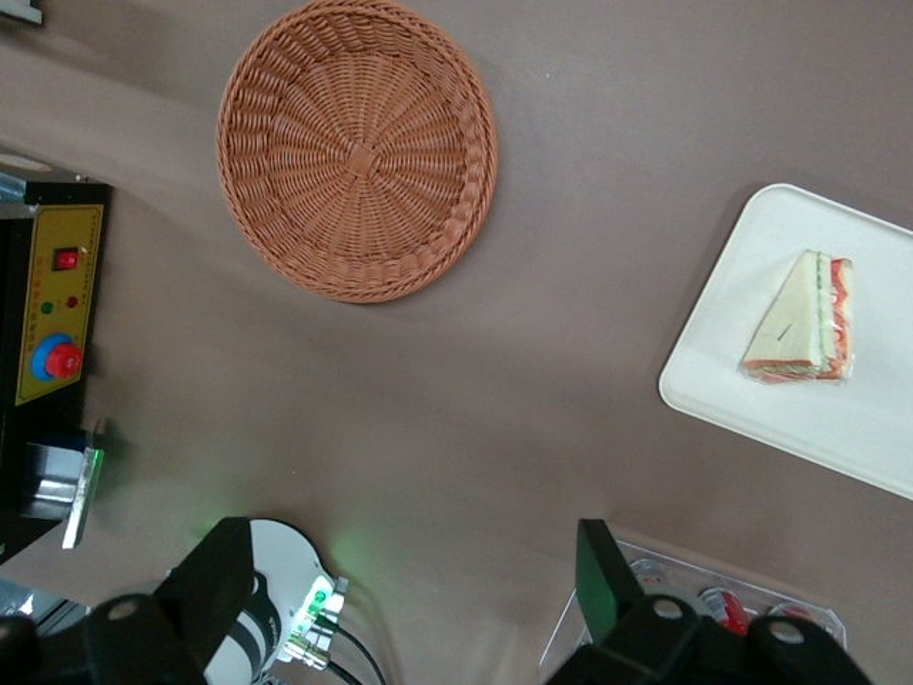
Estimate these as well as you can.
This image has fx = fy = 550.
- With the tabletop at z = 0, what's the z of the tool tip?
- The tool tip's height over the tabletop is 48.8 cm.
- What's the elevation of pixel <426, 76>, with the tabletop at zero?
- Measured up from the tabletop, pixel <426, 76> is at 1.7 cm.
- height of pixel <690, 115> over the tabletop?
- Measured up from the tabletop, pixel <690, 115> is at 0.0 cm.
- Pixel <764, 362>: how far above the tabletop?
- Relative to the tabletop, the height of pixel <764, 362> is 4.5 cm.
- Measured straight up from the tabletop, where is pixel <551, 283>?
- Pixel <551, 283> is 0.0 cm above the tabletop.
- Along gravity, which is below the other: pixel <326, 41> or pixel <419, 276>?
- Of pixel <326, 41> and pixel <419, 276>, pixel <326, 41> is lower.
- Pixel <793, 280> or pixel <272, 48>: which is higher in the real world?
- The one that's higher is pixel <272, 48>.
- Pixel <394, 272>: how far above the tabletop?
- Relative to the tabletop, the height of pixel <394, 272> is 3.4 cm.
